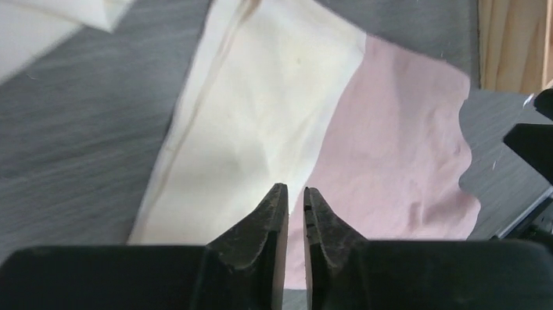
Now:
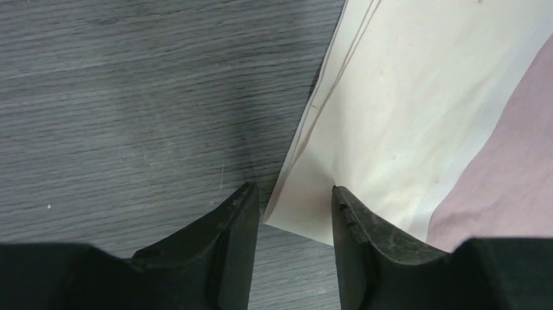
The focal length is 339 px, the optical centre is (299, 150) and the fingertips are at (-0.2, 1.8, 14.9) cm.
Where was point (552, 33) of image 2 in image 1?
[345, 88]
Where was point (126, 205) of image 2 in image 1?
out of view
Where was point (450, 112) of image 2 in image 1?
[285, 146]
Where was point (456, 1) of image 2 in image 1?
[282, 59]
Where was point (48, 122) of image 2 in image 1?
out of view
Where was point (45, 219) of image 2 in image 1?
out of view
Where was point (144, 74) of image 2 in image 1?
out of view
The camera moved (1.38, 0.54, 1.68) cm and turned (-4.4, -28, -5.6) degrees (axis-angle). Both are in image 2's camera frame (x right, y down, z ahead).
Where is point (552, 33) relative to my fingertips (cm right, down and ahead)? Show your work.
Same point in image 1: (345, 88)
Lens distortion: small
Without the rotation = (345, 88) rotated by (4.4, 28, 5.6) degrees = (555, 58)
Disparity in y = 58 − 33 = 25 px
Pixels from centre = 58 − 150 = -92 px
Depth = (focal length × move down − pixels from centre × move ahead) / disparity = (339 × 0.54 − (-92) × 1.68) / 25 = (183.06 − (-154.56)) / 25 = 337.62 / 25 = 13.5 cm
Right of the camera = (x − centre x) × depth / focal length = (552 − 299) × 13.5 / 339 = 10.1 cm
Down from the camera = (y − centre y) × depth / focal length = (33 − 150) × 13.5 / 339 = -4.7 cm
From the fingertips = (right, down, depth) − fingertips = (10.1, -4.7, 13.5) − (-0.2, 1.8, 14.9) = (10.3, -6.5, -1.4) cm
Between the fingers? no
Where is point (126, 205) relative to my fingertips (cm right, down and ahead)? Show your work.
Same point in image 1: out of view, so can't triangulate
Depth by eye ≈ 14.7 cm
Right of the camera = (x − centre x) × depth / focal length = (126 − 299) × 14.7 / 339 = -7.5 cm
Down from the camera = (y − centre y) × depth / focal length = (205 − 150) × 14.7 / 339 = 2.4 cm
From the fingertips = (right, down, depth) − fingertips = (-7.5, 2.4, 14.7) − (-0.2, 1.8, 14.9) = (-7.3, 0.6, -0.2) cm
Between the fingers? no
